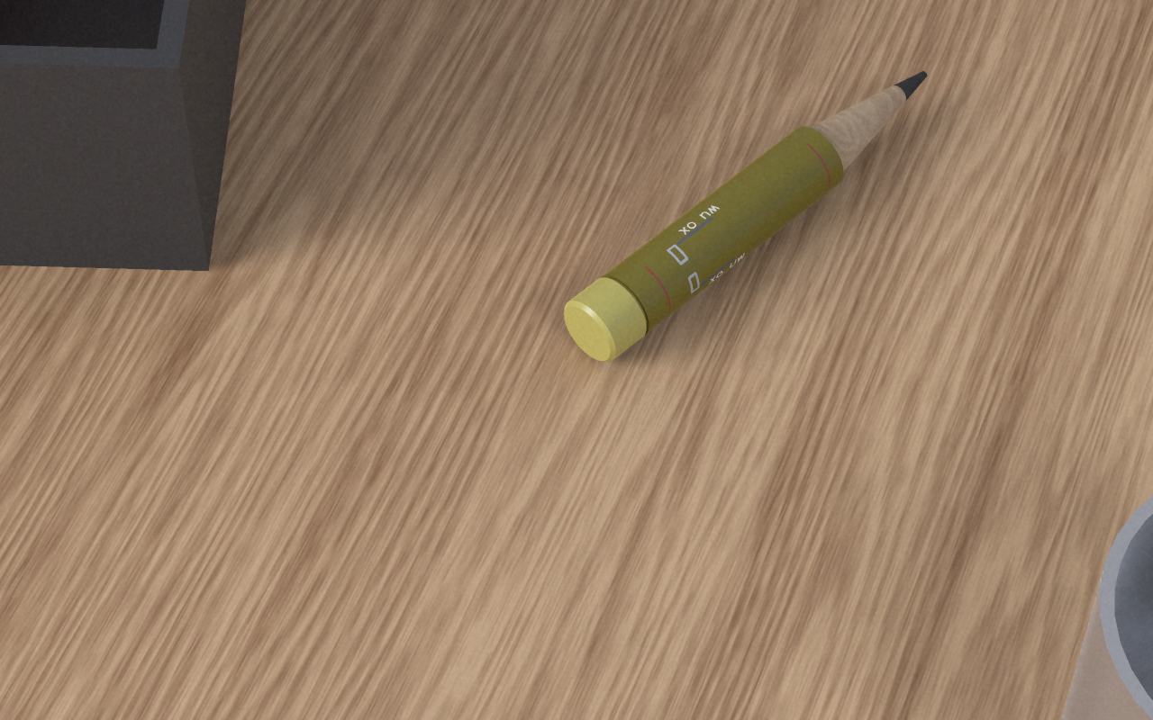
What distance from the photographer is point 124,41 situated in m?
0.78

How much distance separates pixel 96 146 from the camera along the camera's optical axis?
2.298 ft

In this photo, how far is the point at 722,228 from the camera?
725mm

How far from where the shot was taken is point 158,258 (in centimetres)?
73.4

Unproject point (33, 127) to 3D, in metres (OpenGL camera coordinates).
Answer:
(-0.131, 0.056, -0.696)

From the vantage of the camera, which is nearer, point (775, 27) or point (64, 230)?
point (64, 230)

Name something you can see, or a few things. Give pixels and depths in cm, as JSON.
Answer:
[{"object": "marker", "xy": [725, 227], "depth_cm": 72.5}]

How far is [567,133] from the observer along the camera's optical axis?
76.7 cm

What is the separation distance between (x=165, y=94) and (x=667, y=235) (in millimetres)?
130

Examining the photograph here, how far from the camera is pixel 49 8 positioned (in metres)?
0.79

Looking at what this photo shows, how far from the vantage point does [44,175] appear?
710mm

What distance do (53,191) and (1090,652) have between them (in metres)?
0.28

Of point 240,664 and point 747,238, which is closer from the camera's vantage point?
point 240,664

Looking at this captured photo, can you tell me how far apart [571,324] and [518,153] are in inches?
2.59

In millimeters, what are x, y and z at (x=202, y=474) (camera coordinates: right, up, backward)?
(-90, -28, -698)

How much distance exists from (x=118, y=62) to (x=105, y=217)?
0.183ft

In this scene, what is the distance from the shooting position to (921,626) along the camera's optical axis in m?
0.67

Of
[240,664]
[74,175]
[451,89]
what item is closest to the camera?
[240,664]
